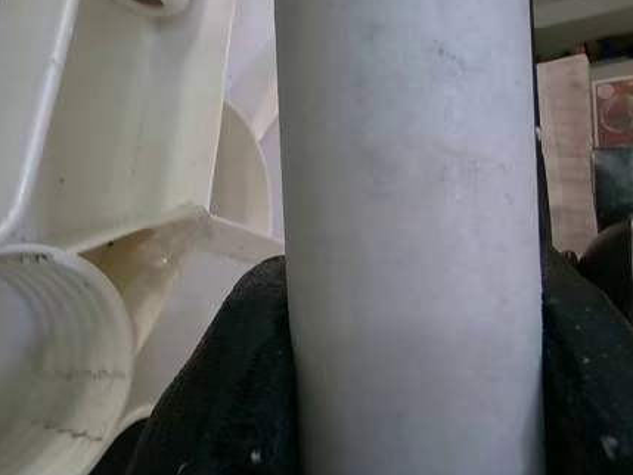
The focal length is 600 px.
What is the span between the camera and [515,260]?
0.203 feet

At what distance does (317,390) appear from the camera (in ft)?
0.217

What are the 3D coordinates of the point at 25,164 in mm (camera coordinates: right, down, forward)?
(-61, -15, 125)

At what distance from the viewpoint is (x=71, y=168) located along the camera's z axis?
0.141m

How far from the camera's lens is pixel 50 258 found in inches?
5.18

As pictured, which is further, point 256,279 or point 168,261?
point 168,261

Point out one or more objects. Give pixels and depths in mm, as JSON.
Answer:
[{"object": "threaded corner socket", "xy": [3, 384], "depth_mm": 132}, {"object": "tube", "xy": [410, 219], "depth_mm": 59}]

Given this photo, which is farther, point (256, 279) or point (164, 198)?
point (164, 198)

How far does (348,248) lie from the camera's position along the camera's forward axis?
0.201 ft

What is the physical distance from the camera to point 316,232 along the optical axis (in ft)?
0.210

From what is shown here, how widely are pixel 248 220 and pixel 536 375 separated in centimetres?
13.5

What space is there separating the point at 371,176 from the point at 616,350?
0.107 ft

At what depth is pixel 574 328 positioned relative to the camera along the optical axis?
0.213 feet

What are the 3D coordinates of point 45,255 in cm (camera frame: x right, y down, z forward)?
(-5.9, 0.4, 13.0)

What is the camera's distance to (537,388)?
64mm

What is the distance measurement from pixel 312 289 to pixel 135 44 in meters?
0.119

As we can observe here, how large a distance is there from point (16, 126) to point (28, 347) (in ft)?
0.161
